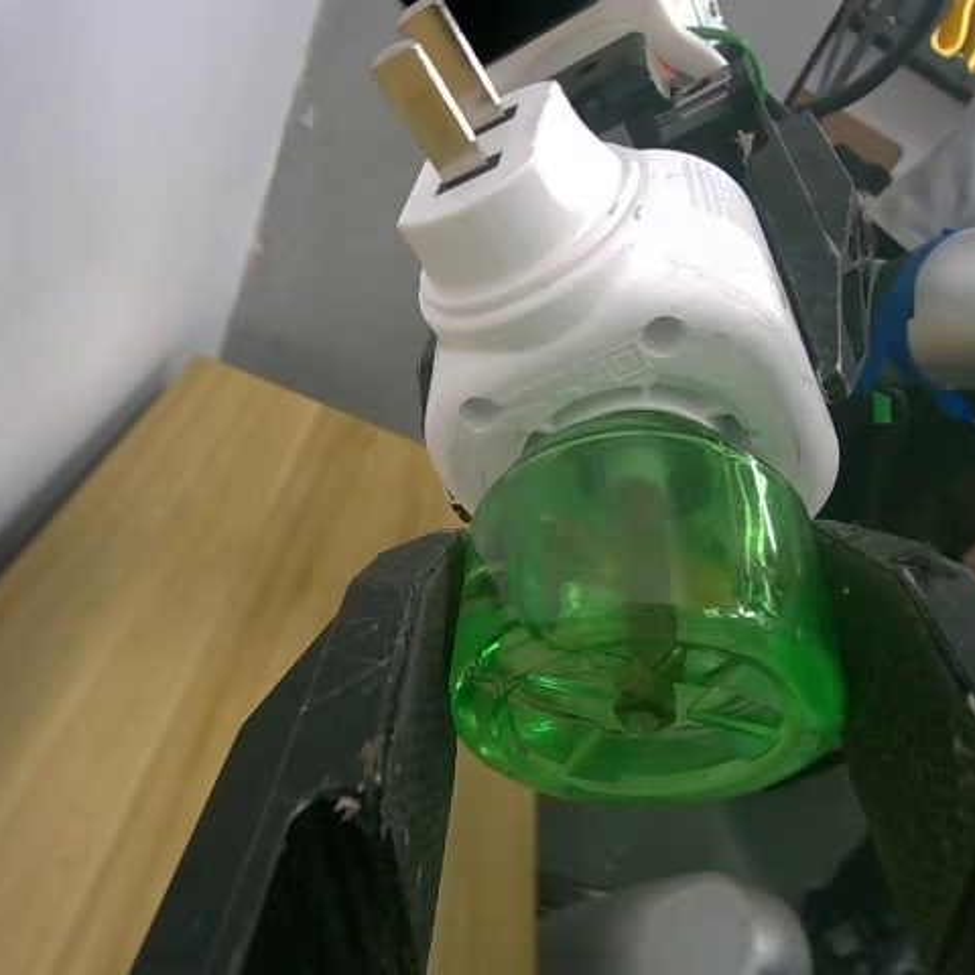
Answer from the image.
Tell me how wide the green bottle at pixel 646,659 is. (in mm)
I'd put it at 38 millimeters.

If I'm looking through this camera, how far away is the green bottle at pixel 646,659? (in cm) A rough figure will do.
The depth is 8 centimeters.

